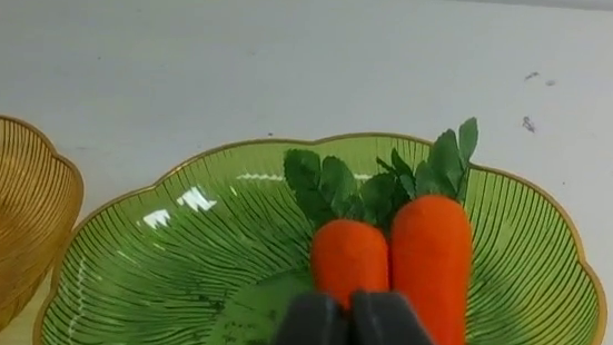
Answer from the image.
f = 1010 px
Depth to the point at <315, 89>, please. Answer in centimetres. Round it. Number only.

70

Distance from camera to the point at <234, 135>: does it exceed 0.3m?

Yes

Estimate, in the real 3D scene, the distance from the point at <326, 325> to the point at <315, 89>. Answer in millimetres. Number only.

602

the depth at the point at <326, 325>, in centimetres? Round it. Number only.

11

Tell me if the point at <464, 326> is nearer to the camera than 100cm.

Yes

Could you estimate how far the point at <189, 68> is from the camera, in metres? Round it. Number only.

0.74

